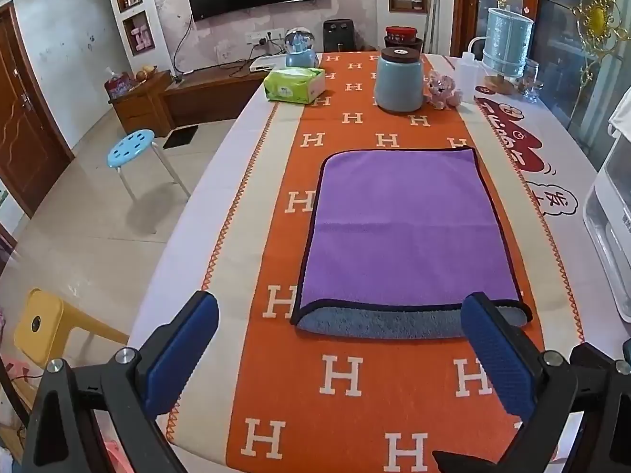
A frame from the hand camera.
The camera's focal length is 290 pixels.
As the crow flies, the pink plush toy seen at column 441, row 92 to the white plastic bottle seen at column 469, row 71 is 4.2 inches.
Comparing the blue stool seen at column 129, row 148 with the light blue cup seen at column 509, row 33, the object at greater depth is the blue stool.
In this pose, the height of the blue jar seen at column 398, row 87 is 5.5 inches.
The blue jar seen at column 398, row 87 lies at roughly 23.9 inches from the camera.
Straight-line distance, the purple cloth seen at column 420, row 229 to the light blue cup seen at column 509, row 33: 25.4 inches.
